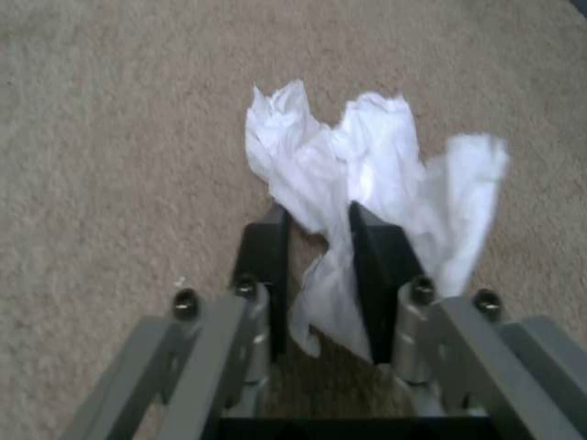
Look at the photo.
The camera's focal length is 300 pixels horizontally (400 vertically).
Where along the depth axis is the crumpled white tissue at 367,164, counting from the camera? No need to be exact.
About 133 mm.

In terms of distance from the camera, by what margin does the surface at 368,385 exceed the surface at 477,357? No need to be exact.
About 63 mm.

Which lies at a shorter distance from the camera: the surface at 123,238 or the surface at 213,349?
The surface at 213,349.

